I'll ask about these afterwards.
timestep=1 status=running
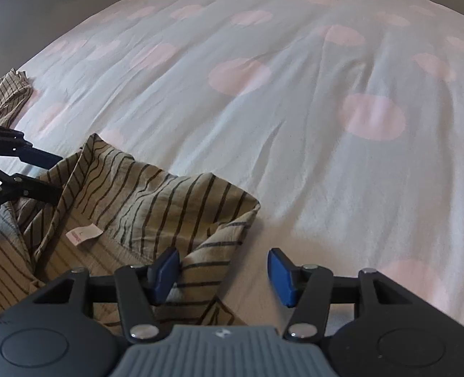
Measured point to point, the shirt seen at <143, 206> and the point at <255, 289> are 9 cm apart.
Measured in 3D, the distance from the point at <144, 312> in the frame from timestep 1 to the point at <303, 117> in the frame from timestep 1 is 22 cm.
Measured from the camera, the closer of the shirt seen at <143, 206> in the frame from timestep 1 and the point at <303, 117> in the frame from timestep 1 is the shirt seen at <143, 206> in the frame from timestep 1.
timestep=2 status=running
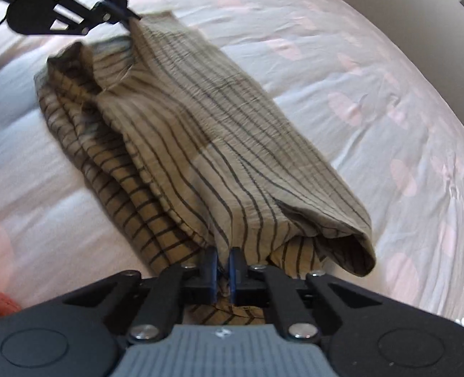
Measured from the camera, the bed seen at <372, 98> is 47 cm away.
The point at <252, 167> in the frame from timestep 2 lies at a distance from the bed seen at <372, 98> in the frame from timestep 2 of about 41 cm.
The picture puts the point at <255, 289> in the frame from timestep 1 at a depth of 16 cm.
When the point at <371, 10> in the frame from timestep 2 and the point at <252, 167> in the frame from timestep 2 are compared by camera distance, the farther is the point at <371, 10> in the frame from timestep 2.
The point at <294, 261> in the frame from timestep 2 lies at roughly 19 cm from the camera.
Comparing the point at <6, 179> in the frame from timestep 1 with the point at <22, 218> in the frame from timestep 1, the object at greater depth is the point at <22, 218> in the frame from timestep 1.
